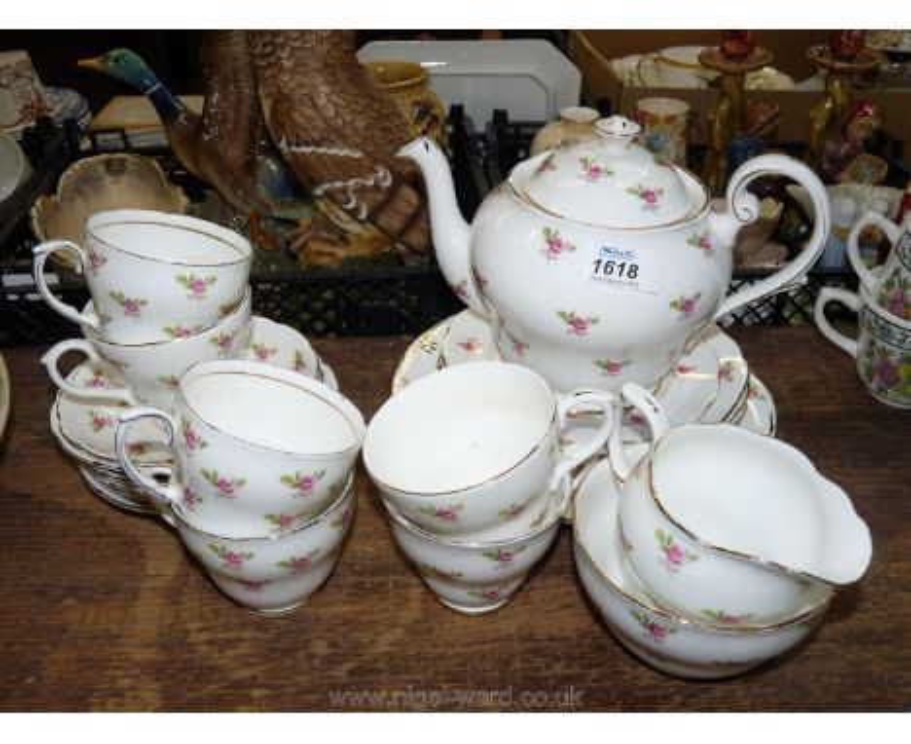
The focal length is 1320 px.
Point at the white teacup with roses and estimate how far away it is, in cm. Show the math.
Pixel: (252, 448)
Edge pixels: (117, 454), (363, 439)
Apparent size = √((363 − 117)² + (454 − 439)²) = 246 px
Real size ≈ 11.2 cm
Distance from the camera = focal length × real size / apparent size = 1320 × 11.2 / 246 = 60.1 cm
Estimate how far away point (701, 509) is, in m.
0.63
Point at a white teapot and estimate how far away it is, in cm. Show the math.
Pixel: (602, 254)
Edge pixels: (438, 258), (820, 250)
Apparent size = √((820 − 438)² + (258 − 250)²) = 382 px
Real size ≈ 18.7 cm
Distance from the camera = focal length × real size / apparent size = 1320 × 18.7 / 382 = 64.6 cm
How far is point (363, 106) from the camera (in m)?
0.84
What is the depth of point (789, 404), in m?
0.80
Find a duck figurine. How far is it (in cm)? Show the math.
Pixel: (222, 133)
Edge pixels: (129, 49), (306, 232)
Apparent size = √((306 − 129)² + (232 − 49)²) = 255 px
Real size ≈ 17.0 cm
Distance from the camera = focal length × real size / apparent size = 1320 × 17.0 / 255 = 88.0 cm
